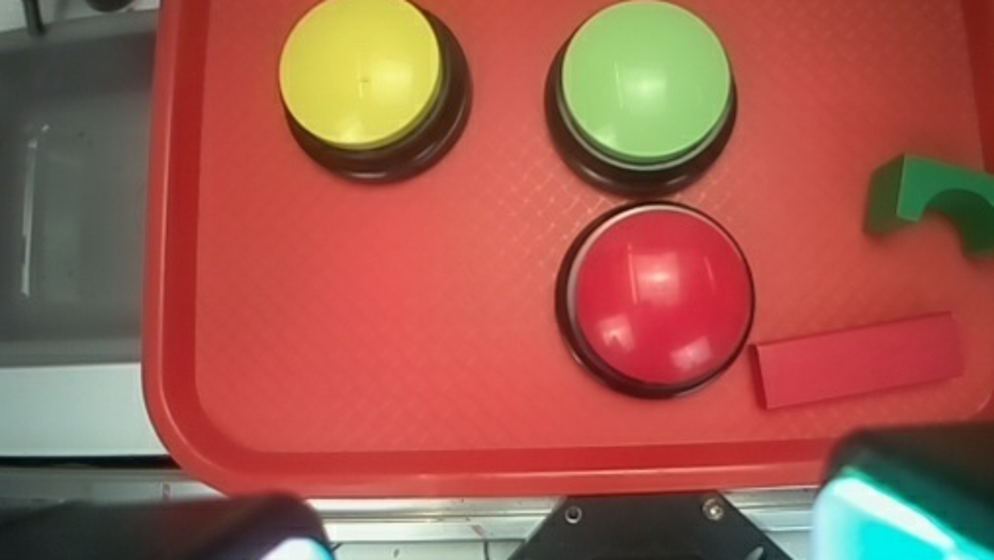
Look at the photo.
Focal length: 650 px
1. Say someone nudges the red block at (859, 361) straight toward the middle of the picture. Would it slide right or left?
Left
2. Suppose the yellow button at (357, 69) slid a tiny bit left within the picture. Would its on-screen distance from the pale green button at (642, 85) grow?
Yes
3. To bring the red block at (859, 361) to the middle of the view, should the image content be dragged right or left?
Left
4. In a horizontally flipped copy of this photo, is the pale green button at (642, 85) to the right or left of the yellow button at (357, 69)?
Left
